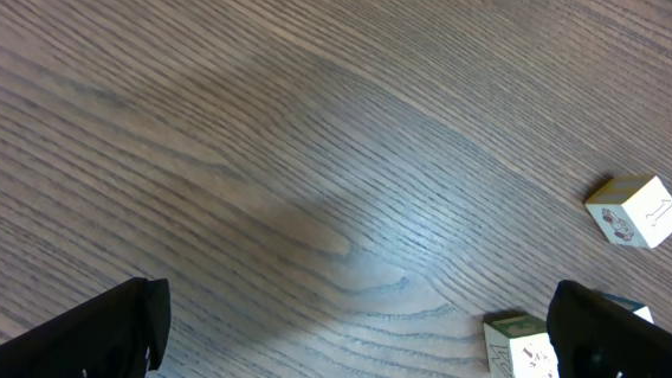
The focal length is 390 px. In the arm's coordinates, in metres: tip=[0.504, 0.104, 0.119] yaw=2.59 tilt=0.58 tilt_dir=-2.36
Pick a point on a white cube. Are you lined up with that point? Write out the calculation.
White cube: pixel (633, 207)
Spot straight below the gripper: (310, 249)
Gap right in the image ≈ 0.177 m
Gap up in the image ≈ 0.024 m
Image right, in the arm's axes = (cos(yaw), sin(yaw)) = (cos(2.59), sin(2.59)) = (-0.852, 0.524)
Image up, in the arm's axes = (-sin(yaw), cos(yaw)) = (-0.524, -0.852)
Move = gap right · image right + gap up · image up = 0.177 · (-0.852, 0.524) + 0.024 · (-0.524, -0.852) = (-0.163, 0.072) m
Goal = tip + move = (0.504, 0.104) + (-0.163, 0.072) = (0.341, 0.176) m
Length of the move = √((-0.163)² + 0.072²) = 0.178 m
Lined up (within 0.02 m)? 0.178 ≥ 0.02, so no
